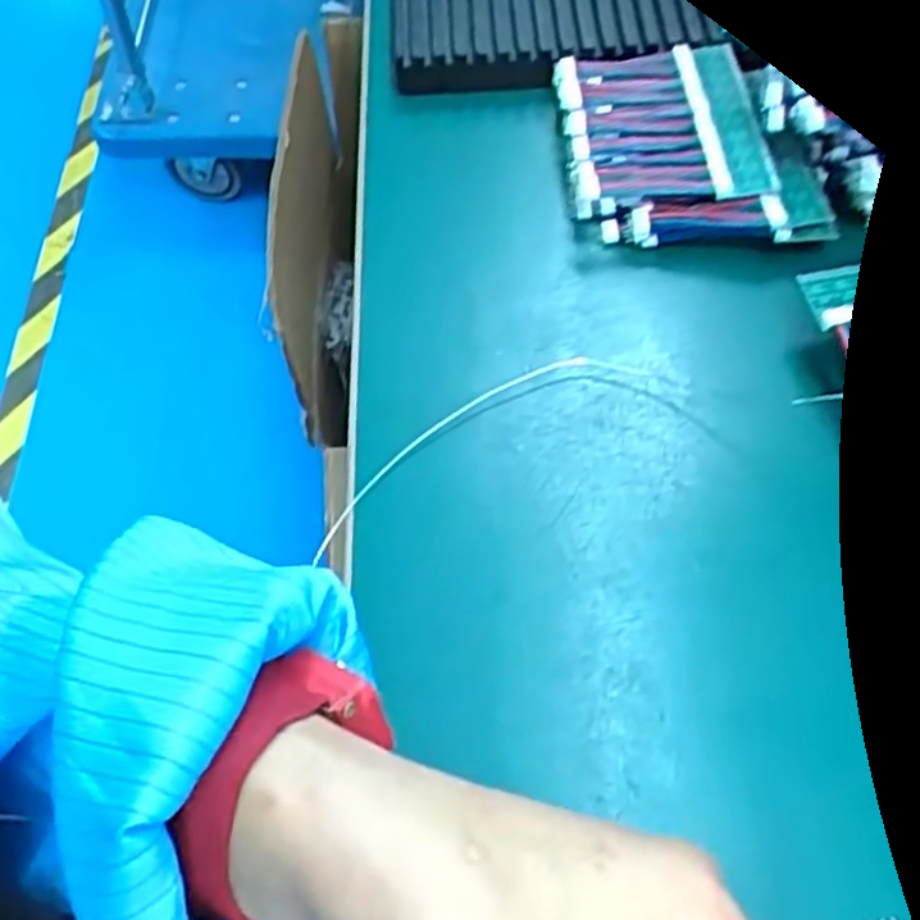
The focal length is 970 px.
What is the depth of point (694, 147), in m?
0.407
